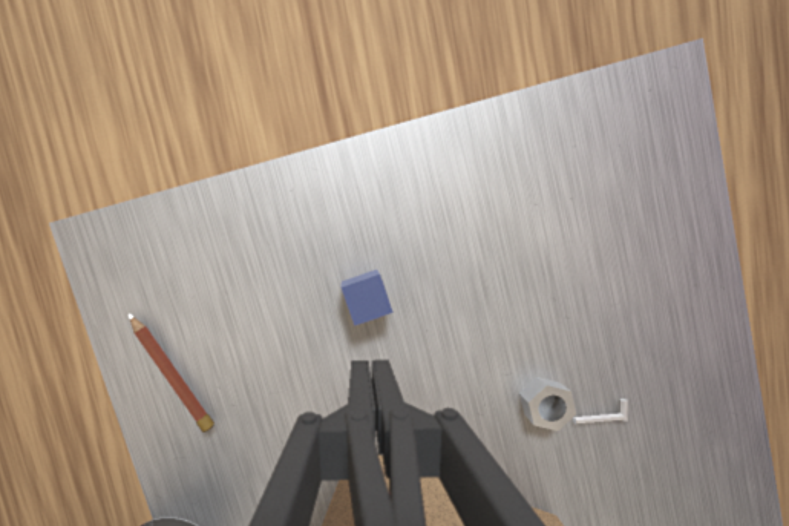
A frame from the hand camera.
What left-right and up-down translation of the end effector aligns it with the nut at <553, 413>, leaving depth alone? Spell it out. One hundred nineteen millimetres to the right, sixty-seven millimetres down
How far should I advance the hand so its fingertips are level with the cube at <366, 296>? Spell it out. Sixty-eight millimetres
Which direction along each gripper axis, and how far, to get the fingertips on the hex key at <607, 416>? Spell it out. One hundred fifty-four millimetres to the right, seventy-one millimetres down, seventy-one millimetres forward
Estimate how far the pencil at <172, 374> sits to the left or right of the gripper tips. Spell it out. One hundred fourteen millimetres to the left
